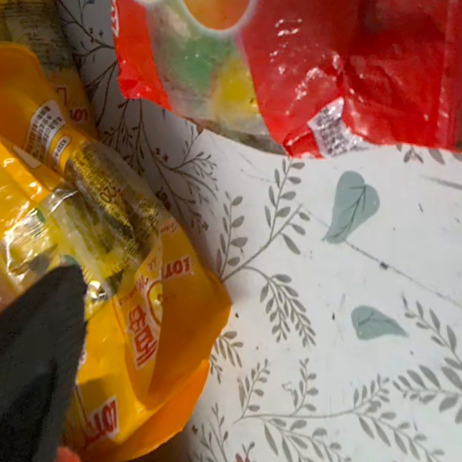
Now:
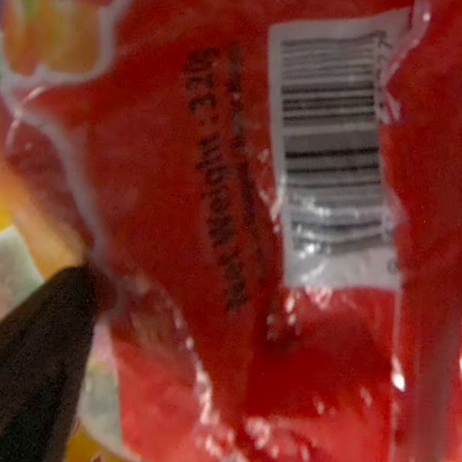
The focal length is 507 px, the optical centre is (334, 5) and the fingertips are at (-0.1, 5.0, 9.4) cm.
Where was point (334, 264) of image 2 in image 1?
out of view
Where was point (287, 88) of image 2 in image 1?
out of view
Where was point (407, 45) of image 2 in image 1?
out of view
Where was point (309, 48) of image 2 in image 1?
out of view
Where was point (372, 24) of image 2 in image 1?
out of view
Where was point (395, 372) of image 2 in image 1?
[447, 35]
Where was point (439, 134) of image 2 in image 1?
out of view
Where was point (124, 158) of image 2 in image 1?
out of view
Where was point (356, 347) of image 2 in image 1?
[421, 27]
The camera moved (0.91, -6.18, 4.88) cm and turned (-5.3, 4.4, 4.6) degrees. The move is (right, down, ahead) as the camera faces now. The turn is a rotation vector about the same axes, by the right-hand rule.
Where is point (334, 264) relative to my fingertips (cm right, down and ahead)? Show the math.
Match in image 1: out of view, so can't triangulate
Estimated depth: about 8.4 cm
Right of the camera: about 0.0 cm
Down from the camera: about 4.0 cm
From the fingertips = (right, down, depth) - fingertips = (0.0, 4.0, 8.4) - (-0.1, 5.0, 9.4) = (0.1, -1.0, -1.0) cm
Between the fingers? maybe
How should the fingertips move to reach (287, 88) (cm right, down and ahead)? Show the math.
Match in image 1: out of view, so can't triangulate
Estimated depth: about 8.0 cm
Right of the camera = (x - centre x) * depth / focal length = (287 - 334) * 8.0 / 507 = -0.7 cm
Down from the camera = (y - centre y) * depth / focal length = (88 - 5) * 8.0 / 507 = 1.3 cm
From the fingertips = (right, down, depth) - fingertips = (-0.7, 1.3, 8.0) - (-0.1, 5.0, 9.4) = (-0.6, -3.7, -1.4) cm
Between the fingers? no
